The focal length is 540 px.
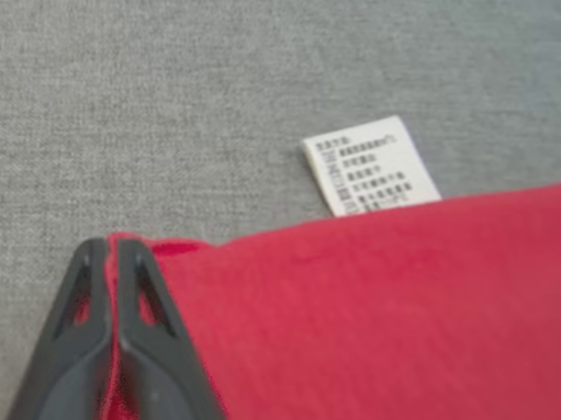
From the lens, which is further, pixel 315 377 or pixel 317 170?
pixel 317 170

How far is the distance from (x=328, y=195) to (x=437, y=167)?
0.097ft

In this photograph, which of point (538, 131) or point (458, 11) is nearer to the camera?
point (538, 131)

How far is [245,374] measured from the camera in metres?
0.098

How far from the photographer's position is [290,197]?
0.414ft

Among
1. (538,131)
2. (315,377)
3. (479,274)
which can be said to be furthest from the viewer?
(538,131)

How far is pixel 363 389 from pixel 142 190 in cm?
5.9

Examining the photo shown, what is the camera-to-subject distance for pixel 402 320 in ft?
0.369

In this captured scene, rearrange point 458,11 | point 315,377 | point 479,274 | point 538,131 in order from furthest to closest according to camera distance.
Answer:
1. point 458,11
2. point 538,131
3. point 479,274
4. point 315,377

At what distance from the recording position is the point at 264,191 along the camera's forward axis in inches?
4.93

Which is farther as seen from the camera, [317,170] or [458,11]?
[458,11]

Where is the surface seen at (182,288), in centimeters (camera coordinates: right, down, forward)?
(-1.9, 1.5, 10.4)

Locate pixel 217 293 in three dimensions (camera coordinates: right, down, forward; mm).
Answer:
(-12, 16, 106)

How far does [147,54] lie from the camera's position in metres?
0.140

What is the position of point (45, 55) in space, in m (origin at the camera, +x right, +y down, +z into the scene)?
(-0.060, -0.041, 0.130)

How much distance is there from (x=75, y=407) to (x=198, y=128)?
0.261 feet

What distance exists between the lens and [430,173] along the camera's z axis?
0.461ft

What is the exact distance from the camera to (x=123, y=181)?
0.117 meters

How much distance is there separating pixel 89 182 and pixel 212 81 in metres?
0.044

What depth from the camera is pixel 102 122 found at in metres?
0.124

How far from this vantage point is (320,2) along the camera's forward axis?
16.8cm

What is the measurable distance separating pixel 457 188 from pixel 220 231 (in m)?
0.058

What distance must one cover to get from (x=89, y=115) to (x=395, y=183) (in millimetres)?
73
